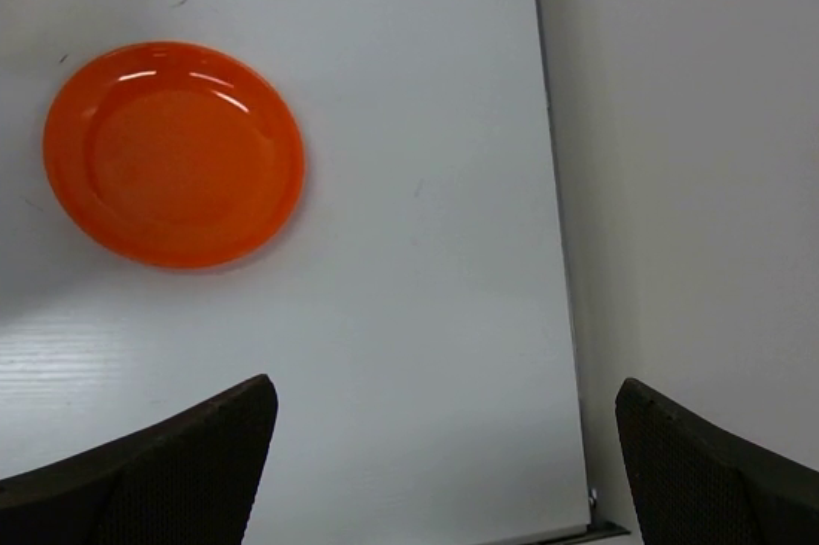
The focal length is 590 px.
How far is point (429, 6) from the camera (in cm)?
45.8
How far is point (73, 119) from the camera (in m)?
0.355
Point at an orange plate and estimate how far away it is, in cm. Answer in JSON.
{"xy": [174, 160], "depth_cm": 37.6}
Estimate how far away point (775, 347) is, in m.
0.321
